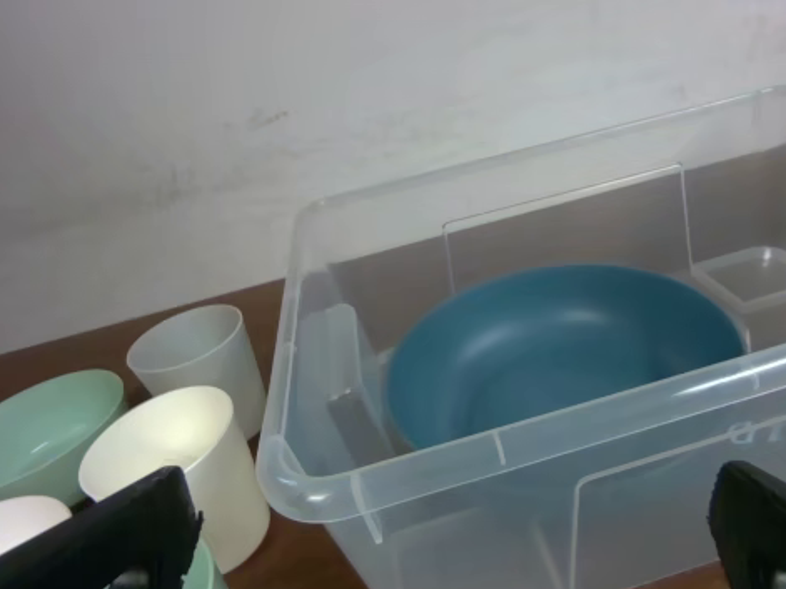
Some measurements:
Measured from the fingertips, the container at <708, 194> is 40.5 cm away.
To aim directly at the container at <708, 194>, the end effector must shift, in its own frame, down.
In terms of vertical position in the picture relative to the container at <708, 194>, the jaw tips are further down.
